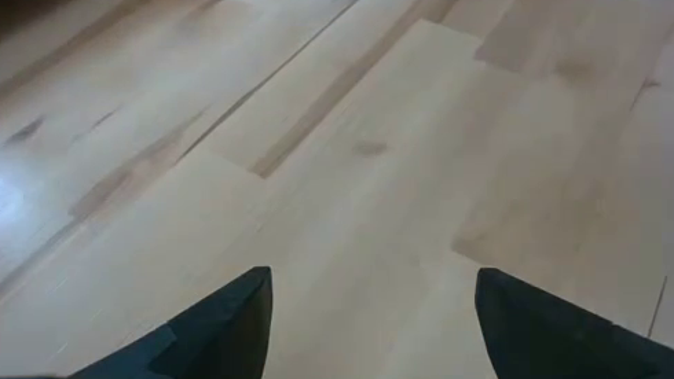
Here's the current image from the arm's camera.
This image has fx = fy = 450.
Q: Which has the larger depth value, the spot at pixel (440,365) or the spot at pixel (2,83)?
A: the spot at pixel (2,83)
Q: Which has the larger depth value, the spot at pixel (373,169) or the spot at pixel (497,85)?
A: the spot at pixel (497,85)
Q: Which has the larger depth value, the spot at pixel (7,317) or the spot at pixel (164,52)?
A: the spot at pixel (164,52)
